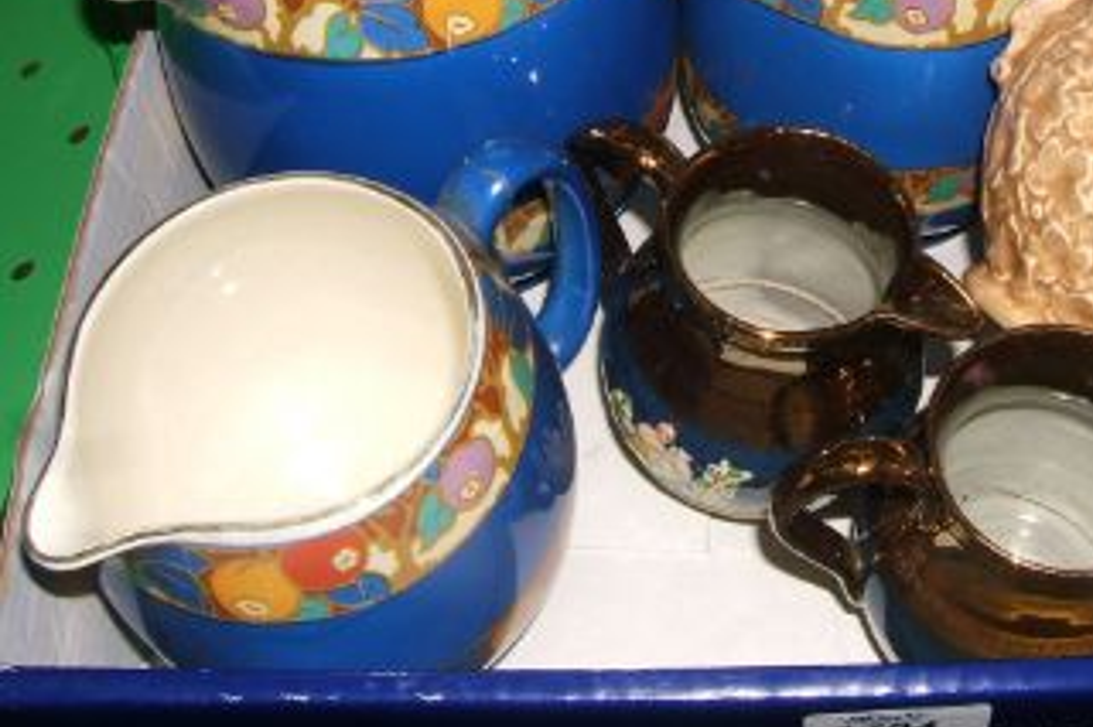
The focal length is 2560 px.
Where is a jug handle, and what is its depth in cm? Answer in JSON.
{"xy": [572, 230], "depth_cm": 71.3}
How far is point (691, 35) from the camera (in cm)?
75.1
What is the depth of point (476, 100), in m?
0.689
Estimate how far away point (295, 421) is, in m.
0.704
